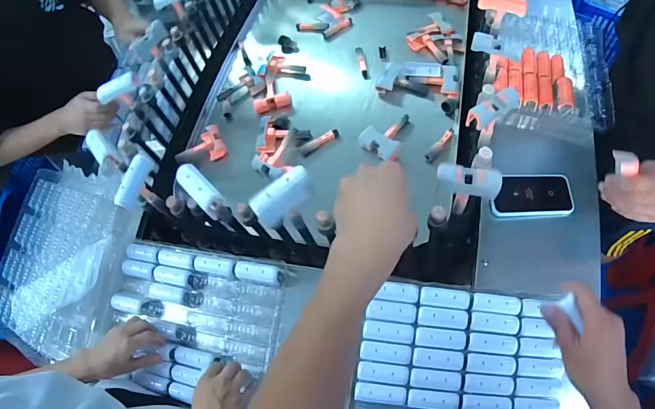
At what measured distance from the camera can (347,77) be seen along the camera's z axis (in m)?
0.861

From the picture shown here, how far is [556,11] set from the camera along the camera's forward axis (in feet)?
2.899

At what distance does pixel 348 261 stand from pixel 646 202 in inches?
17.90

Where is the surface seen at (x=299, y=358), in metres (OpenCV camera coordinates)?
(-0.026, 0.124, 0.325)

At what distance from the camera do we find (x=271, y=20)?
1.144 m

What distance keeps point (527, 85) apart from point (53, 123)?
0.974 metres

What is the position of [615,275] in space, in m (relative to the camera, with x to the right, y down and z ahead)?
(1.105, 0.252, 1.311)

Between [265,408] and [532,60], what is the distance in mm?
837

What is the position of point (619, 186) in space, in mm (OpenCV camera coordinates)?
(404, -38, 480)

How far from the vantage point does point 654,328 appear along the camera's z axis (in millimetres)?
846

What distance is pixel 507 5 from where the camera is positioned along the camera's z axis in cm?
57.4

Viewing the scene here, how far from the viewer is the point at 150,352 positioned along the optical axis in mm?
635

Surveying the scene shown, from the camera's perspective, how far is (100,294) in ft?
2.311

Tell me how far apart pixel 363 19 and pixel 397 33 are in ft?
0.330

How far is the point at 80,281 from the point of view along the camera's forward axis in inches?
26.51

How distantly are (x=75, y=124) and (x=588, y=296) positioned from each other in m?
0.910

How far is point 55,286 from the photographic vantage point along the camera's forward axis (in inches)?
25.40
